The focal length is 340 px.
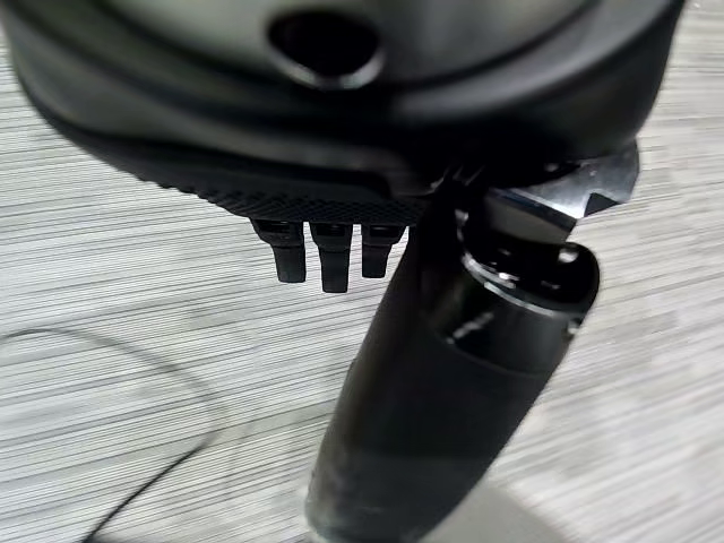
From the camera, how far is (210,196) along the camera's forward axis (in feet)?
0.239

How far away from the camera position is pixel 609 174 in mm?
69

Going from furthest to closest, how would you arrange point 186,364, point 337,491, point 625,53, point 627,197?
1. point 186,364
2. point 337,491
3. point 627,197
4. point 625,53

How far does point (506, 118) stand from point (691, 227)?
3.626 ft

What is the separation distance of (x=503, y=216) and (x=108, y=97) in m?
0.067

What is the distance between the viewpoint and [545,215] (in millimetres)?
67

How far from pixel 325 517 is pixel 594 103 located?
15.5 centimetres

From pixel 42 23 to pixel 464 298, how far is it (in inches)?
2.89

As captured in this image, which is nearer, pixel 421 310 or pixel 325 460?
pixel 421 310

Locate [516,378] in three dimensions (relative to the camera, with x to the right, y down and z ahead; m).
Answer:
(0.028, 0.019, 0.070)

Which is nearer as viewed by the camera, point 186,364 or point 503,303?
point 503,303

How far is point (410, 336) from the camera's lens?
0.254ft

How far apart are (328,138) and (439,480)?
0.332 ft

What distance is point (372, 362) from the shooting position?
0.091m

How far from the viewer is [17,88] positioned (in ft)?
1.936

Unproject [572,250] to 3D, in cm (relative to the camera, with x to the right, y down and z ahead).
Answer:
(4.2, -0.7, 7.4)

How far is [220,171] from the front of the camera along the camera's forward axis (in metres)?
0.062

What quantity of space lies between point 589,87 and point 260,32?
1.87 inches

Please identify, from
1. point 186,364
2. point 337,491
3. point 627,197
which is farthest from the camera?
point 186,364

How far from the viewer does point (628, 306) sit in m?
0.779

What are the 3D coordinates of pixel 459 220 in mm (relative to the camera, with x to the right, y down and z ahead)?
(16, -13, 68)

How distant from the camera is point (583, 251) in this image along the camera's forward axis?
2.96 inches

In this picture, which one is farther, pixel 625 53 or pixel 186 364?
pixel 186 364
